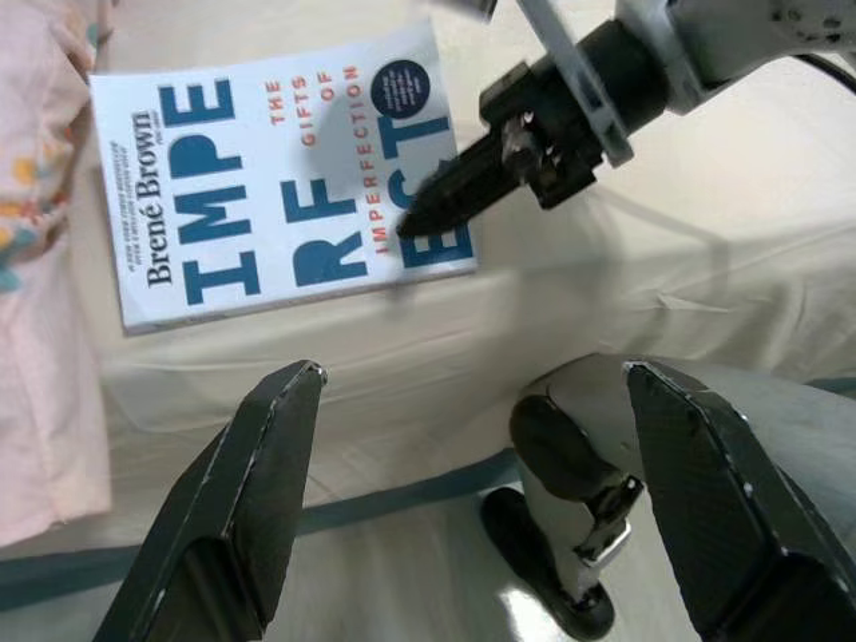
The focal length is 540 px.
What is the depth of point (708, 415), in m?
0.083
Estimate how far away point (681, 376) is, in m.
0.097
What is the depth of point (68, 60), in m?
0.377
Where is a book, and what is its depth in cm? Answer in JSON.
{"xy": [262, 179], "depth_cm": 32.5}
